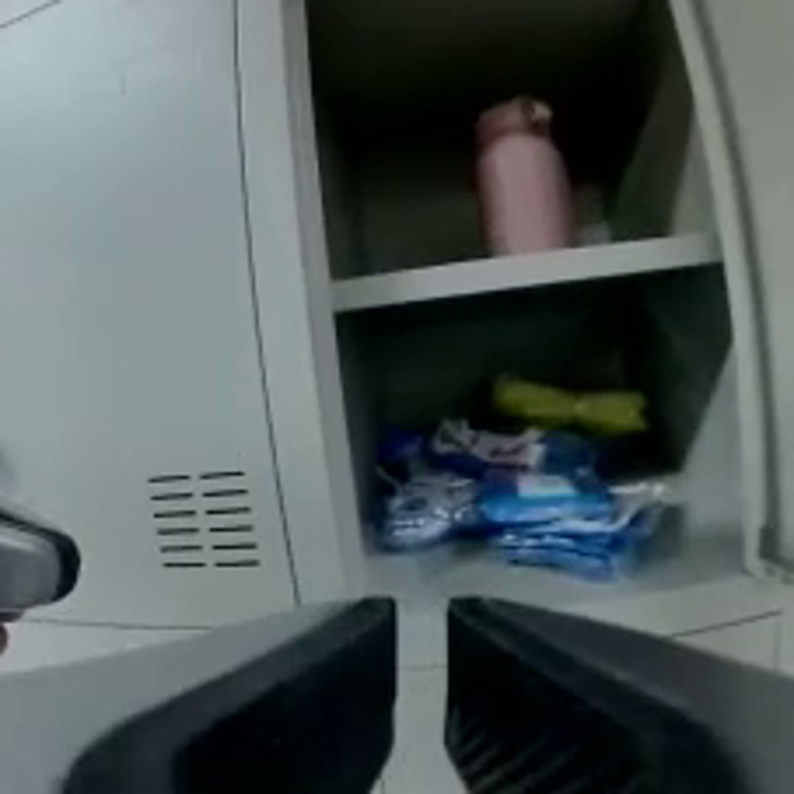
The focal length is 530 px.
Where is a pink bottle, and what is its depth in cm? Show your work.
Position in the image: (512, 176)
Edges: (476, 182), (566, 169)
Size in the image = √((566 - 476)² + (182 - 169)²) = 91 px
True size ≈ 7.3 cm
Depth = focal length × true size / size in the image = 530 × 7.3 / 91 = 42.5 cm
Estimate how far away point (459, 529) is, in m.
0.43
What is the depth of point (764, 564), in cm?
26.7
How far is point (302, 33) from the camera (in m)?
0.31
